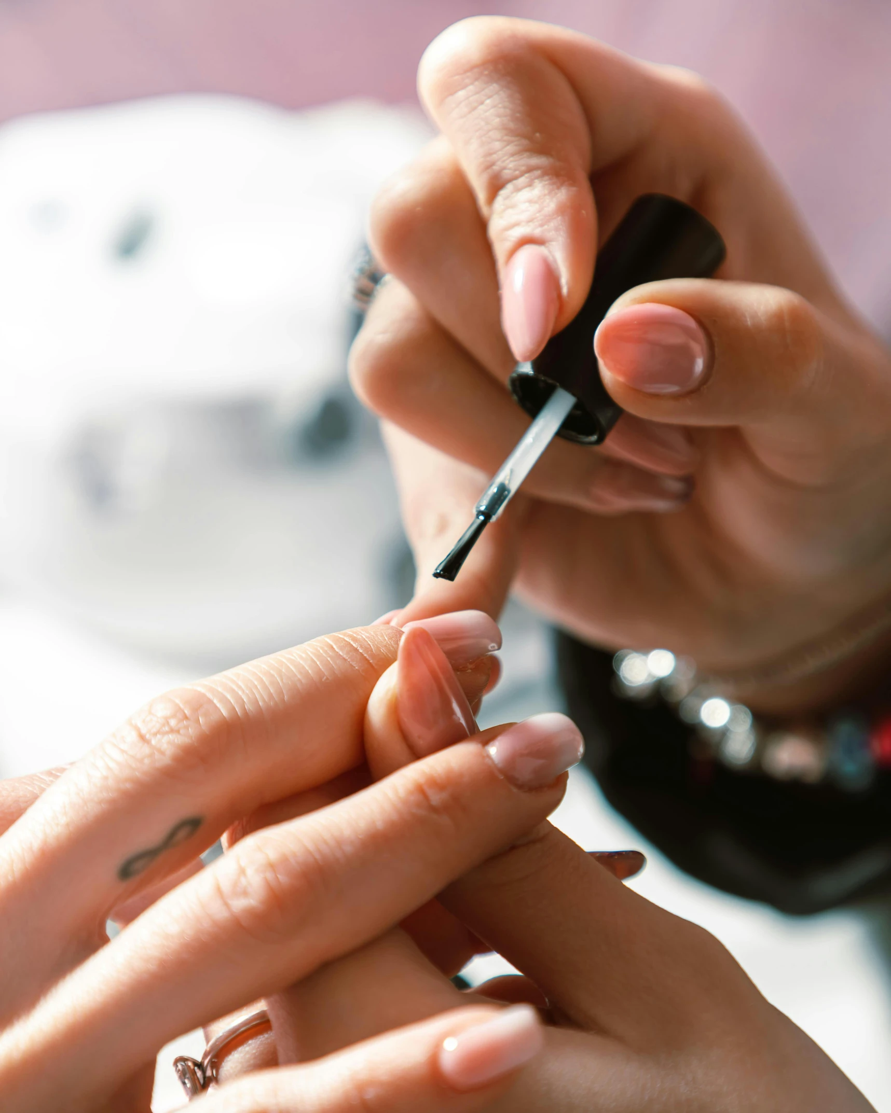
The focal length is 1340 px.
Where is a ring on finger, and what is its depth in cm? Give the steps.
Position in the image: (215, 1053)
Edge pixels: (181, 1085), (265, 1011)
Apparent size = sqrt((265 - 181)^2 + (1085 - 1011)^2) = 112 px
True size ≈ 1.4 cm
Depth = focal length * true size / apparent size = 1340 * 1.4 / 112 = 16.7 cm
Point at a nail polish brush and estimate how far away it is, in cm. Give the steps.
Position in the image: (574, 357)
Edge pixels: (440, 578), (684, 204)
Apparent size = sqrt((684 - 440)^2 + (578 - 204)^2) = 447 px
True size ≈ 6.4 cm
Depth = focal length * true size / apparent size = 1340 * 6.4 / 447 = 19.2 cm
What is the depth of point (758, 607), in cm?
26.6
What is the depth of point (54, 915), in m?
0.151
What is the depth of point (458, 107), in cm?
20.1
